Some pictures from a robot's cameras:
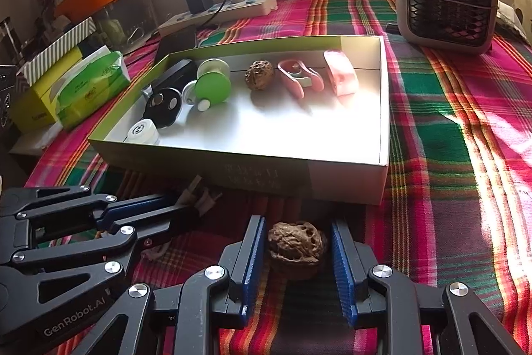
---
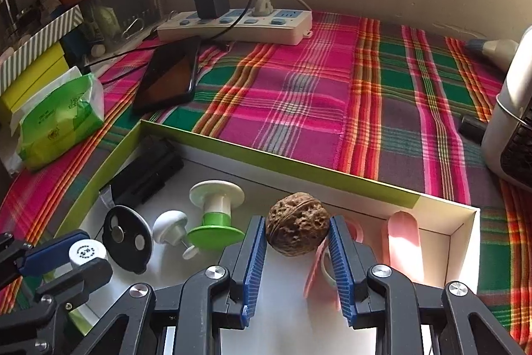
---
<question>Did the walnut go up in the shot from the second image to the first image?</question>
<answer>yes</answer>
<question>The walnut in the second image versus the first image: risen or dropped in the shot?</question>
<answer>dropped</answer>
